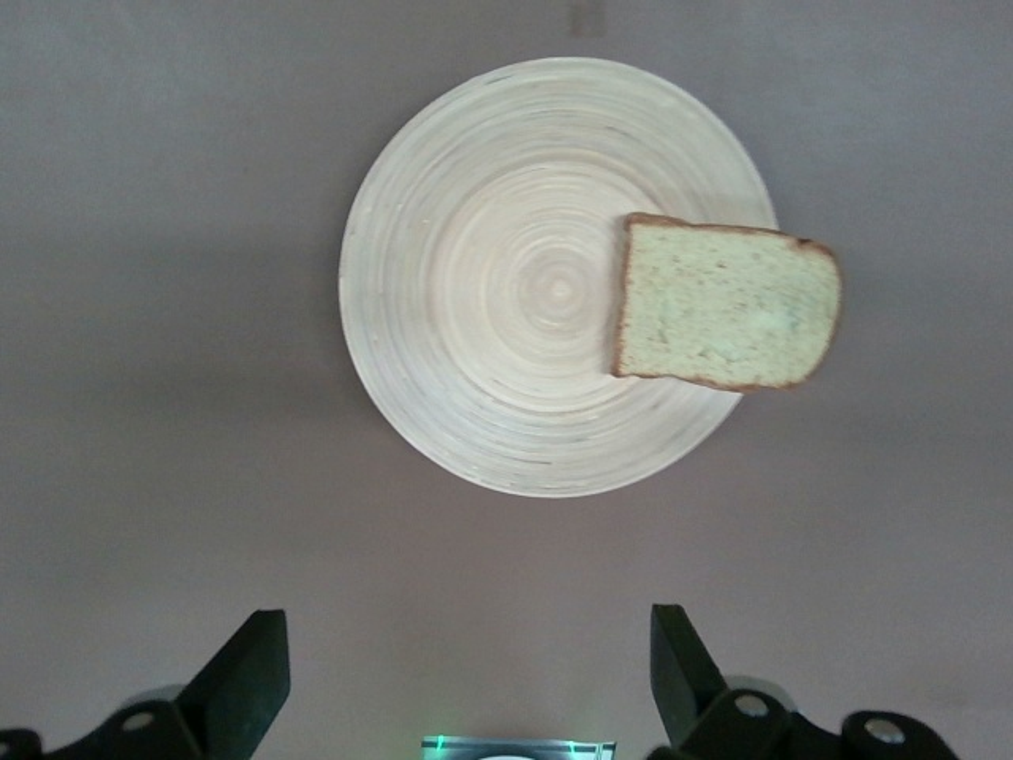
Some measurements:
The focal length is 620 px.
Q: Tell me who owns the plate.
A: I can't tell who owns the plate from a photo.
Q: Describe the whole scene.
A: A round, pale plate with a ringed pattern sits on a plain grey surface, and a slice of bread lies partly over its right edge. Two dark gripper fingers reach in from the bottom corners, with part of a shiny, teal-edged object between them.
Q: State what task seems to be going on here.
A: A gripper seems to be placing food on a plate or picking it up from there.
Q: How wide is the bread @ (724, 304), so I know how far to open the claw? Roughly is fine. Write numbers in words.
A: fourteen centimetres
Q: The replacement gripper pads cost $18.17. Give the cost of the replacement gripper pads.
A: $18.17
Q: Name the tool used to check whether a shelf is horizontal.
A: A spirit level
